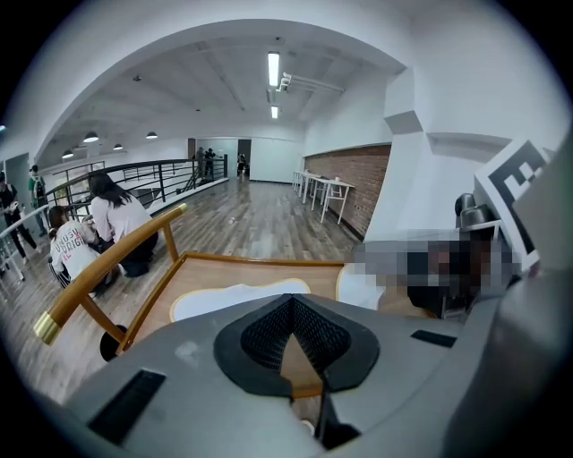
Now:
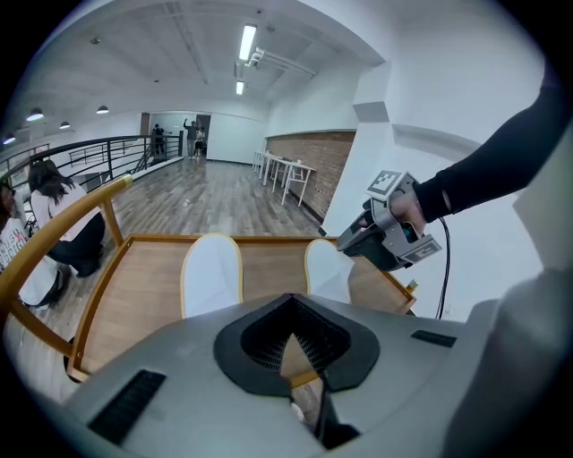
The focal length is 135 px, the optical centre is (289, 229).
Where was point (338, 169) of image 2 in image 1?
[377, 184]
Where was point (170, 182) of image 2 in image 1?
[217, 201]
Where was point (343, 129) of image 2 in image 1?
[378, 143]
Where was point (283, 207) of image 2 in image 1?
[322, 225]
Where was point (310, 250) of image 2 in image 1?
[342, 274]
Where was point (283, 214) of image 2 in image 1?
[322, 232]
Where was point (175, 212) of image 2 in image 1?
[221, 228]
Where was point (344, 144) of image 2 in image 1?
[380, 158]
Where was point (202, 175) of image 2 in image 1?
[246, 195]
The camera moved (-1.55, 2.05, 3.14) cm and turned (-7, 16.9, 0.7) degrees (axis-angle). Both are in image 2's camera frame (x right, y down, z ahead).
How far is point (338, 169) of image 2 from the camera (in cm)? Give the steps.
Match in image 1: (377, 184)
Lens distortion: too large to triangulate
Depth by eye ~ 181.0 cm
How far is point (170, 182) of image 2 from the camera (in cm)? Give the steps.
Match in image 1: (217, 201)
Lens distortion: too large to triangulate
Depth by eye ~ 215.8 cm
